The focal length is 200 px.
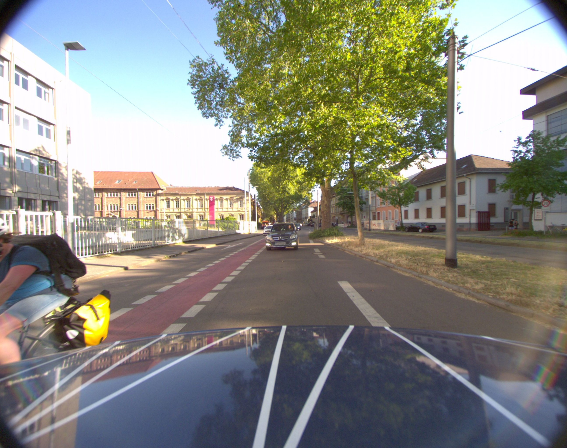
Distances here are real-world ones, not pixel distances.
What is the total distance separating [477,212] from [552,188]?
37.6 ft

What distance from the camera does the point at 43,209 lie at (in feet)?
79.6

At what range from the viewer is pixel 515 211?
1076 inches

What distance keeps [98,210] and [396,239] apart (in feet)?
227

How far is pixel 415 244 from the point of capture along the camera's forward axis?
47.6ft

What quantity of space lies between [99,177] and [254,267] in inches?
2819

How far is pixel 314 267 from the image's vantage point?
288 inches

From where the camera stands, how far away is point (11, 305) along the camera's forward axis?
1.39 meters

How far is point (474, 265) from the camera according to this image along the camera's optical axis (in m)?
6.33

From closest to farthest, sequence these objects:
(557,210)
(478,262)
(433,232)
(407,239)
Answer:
(478,262) → (407,239) → (557,210) → (433,232)

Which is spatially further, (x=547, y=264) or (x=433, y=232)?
(x=433, y=232)

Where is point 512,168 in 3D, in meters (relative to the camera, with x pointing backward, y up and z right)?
(-16.97, 4.95, 19.39)

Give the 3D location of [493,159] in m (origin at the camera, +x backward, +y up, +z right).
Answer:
(-30.58, 10.26, 32.05)

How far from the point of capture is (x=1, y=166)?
2065cm

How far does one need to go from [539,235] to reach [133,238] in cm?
3471

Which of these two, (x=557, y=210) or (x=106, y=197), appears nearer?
(x=557, y=210)

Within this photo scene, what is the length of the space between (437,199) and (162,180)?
68655mm

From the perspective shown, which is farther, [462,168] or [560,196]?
[462,168]

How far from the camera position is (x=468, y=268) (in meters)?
6.13

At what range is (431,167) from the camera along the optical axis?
41.8m

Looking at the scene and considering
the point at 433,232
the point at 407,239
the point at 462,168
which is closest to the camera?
the point at 407,239

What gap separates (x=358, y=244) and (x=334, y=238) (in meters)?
6.45

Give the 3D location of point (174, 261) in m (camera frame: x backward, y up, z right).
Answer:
(-9.89, -1.74, -5.50)
